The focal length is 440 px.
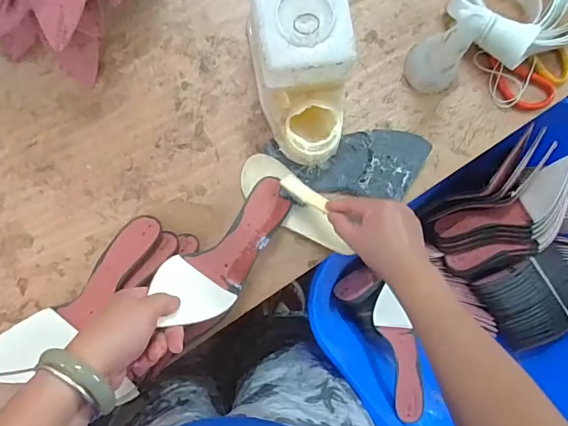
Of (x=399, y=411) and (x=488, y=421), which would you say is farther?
(x=399, y=411)

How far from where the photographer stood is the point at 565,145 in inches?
28.88

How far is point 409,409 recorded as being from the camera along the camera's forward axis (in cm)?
73.3

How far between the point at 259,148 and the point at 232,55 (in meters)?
0.129

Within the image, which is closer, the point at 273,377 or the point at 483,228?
the point at 273,377

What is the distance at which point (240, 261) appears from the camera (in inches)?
20.84

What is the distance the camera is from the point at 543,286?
2.597 feet

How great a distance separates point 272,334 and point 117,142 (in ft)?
1.843

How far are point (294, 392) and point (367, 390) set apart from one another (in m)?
0.180

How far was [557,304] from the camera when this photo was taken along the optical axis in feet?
2.605

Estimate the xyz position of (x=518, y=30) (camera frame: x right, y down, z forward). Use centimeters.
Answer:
(29.9, -23.1, 55.3)

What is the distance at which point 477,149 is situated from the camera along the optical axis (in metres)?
0.610

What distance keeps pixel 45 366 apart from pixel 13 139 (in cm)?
35.0

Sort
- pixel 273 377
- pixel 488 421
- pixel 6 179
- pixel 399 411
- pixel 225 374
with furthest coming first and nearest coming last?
pixel 225 374, pixel 399 411, pixel 273 377, pixel 6 179, pixel 488 421

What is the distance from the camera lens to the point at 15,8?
49.3 centimetres

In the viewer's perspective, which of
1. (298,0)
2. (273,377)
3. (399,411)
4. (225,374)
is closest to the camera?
(298,0)

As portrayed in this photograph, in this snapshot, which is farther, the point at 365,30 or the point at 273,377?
the point at 273,377

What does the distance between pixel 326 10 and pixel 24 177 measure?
424 mm

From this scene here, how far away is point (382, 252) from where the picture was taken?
453 mm

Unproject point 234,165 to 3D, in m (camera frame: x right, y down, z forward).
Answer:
(-0.064, -0.062, 0.589)

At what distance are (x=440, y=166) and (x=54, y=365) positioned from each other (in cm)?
50.7

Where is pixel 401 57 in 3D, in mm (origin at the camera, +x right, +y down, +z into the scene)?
(163, -214, 608)

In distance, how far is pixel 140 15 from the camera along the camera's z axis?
58.7 cm
